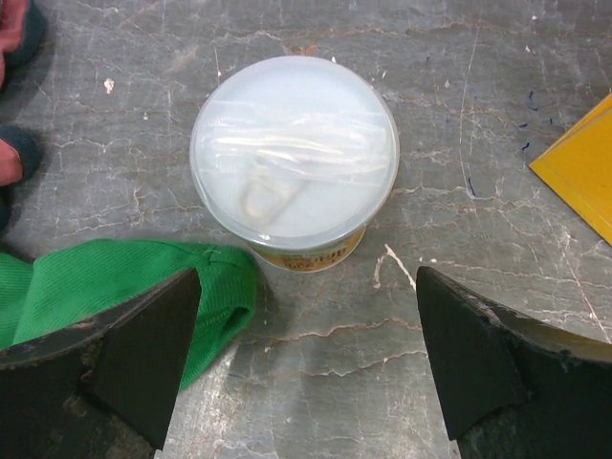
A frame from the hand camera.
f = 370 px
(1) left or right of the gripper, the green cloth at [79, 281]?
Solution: Left.
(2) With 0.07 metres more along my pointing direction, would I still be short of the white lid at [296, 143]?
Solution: No.
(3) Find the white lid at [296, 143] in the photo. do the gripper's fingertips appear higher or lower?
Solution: Lower.
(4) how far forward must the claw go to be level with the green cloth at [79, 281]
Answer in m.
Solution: 0.008 metres.
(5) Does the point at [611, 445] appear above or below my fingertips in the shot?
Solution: Below.
